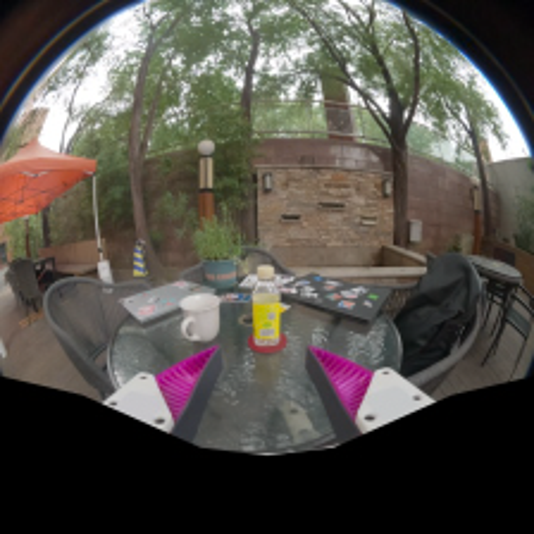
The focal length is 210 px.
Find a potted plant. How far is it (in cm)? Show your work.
Position in the image: (218, 241)
Edges: (196, 249), (239, 249)
Apparent span = 239 - 196 = 43 px
True span: about 17.1 cm
Depth = focal length * true span / apparent span = 210 * 17.1 / 43 = 83.5 cm
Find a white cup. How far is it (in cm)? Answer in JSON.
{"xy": [201, 313], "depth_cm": 42.7}
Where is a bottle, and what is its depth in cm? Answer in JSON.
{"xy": [270, 296], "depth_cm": 40.2}
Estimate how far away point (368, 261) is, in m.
3.54
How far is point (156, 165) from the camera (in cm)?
275.6
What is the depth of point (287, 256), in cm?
351.0
